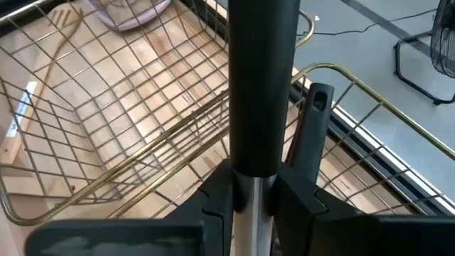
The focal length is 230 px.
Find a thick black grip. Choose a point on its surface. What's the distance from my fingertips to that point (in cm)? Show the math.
Where the fingertips would meet: pixel (253, 167), depth ≈ 10.9 cm
Thick black grip: pixel (307, 144), depth ≈ 18.4 cm
Ahead = object depth − fingertip depth = 18.4 − 10.9 = 7.5 cm
Right of the fingertips ≈ 5.0 cm
Down from the fingertips ≈ -0.5 cm
Distance = √(ahead² + right² + down²) = √(7.5² + 5.0² + (-0.5)²) = 9.0 cm
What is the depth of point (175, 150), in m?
0.292
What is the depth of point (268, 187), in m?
0.084
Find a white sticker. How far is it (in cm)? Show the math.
Pixel: (11, 131)
Edges: (9, 137), (33, 81)
Span in pixels = √((33 − 9)² + (137 − 81)²) = 61 px
True span ≈ 9.1 cm
Distance = focal length × true span / span in pixels = 230 × 9.1 / 61 = 34.3 cm
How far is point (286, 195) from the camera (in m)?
0.076
